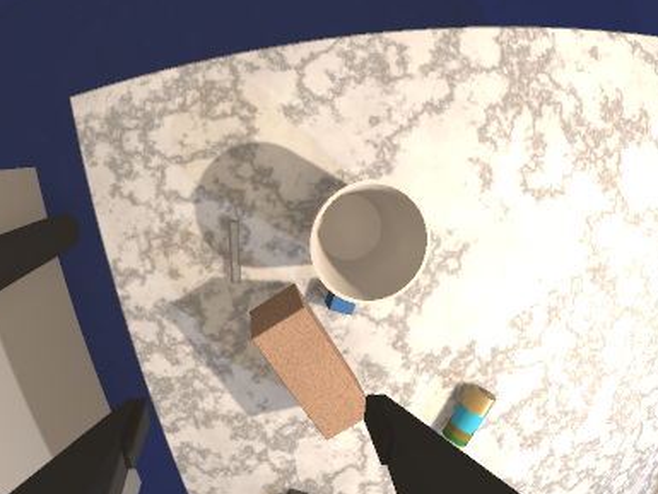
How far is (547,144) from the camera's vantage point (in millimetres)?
410

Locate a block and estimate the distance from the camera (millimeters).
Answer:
(339, 303), 377 millimeters

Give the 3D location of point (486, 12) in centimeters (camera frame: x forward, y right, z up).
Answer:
(98.3, 42.3, 59.6)

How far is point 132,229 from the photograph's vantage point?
1.152ft

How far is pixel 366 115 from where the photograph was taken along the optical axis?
0.370m

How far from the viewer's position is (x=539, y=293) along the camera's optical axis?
0.442 m

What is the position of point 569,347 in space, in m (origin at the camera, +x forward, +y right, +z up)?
(0.469, 0.294, -0.115)

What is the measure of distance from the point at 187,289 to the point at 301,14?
781 millimetres

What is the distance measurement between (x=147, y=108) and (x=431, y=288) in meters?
0.303

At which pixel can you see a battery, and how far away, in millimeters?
(469, 416), 423 millimeters

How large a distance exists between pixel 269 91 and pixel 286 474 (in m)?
0.384

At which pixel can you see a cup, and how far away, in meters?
(370, 241), 0.389 meters

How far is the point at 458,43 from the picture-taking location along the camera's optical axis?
373mm

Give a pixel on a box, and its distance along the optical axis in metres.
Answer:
[308, 361], 0.336 metres

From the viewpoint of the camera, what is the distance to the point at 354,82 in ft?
1.190

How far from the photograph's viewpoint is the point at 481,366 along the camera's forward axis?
447mm

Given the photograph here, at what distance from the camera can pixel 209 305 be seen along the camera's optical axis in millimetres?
377
